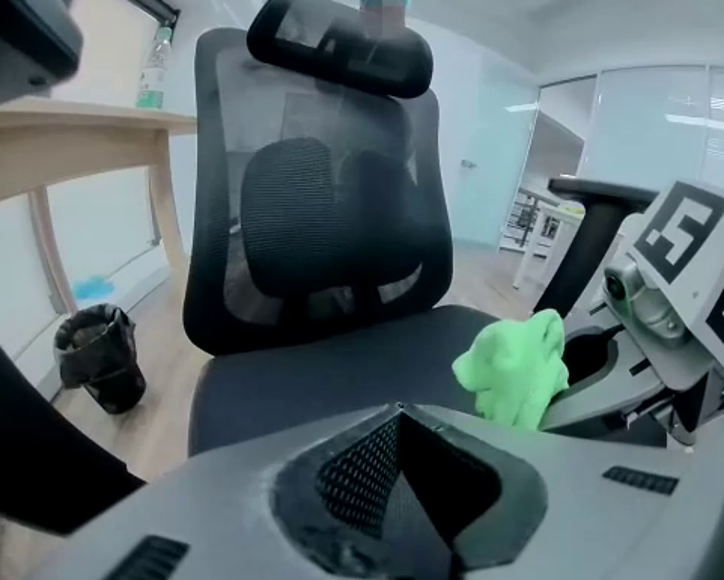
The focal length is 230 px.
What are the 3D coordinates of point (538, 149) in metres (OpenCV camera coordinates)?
(2.378, -2.022, 2.309)

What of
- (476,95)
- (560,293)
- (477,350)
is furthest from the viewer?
(476,95)

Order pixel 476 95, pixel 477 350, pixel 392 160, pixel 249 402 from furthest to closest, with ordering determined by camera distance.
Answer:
pixel 476 95, pixel 392 160, pixel 249 402, pixel 477 350

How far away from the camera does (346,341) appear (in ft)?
1.129

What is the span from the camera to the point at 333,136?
13.87 inches

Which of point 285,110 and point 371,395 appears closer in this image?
point 371,395

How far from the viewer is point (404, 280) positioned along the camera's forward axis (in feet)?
1.453

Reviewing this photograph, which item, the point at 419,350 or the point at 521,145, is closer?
the point at 419,350

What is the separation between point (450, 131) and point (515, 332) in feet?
9.506

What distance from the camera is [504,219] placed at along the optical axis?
267.7cm

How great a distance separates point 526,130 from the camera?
6.946 ft

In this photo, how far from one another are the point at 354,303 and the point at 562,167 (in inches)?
158.18

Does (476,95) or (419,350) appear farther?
(476,95)

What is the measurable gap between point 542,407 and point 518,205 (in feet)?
12.214

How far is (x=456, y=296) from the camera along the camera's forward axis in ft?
5.123

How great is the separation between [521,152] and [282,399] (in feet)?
11.537

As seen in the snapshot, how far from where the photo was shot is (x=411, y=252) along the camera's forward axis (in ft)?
1.397

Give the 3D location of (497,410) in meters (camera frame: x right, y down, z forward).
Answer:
(0.081, 0.075, 0.113)

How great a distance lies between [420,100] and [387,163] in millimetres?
224

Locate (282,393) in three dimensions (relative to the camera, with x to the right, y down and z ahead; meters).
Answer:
(-0.089, 0.112, 0.233)

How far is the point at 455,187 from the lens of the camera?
97.10 inches

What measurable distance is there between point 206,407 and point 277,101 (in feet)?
1.447

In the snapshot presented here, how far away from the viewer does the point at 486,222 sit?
2684mm
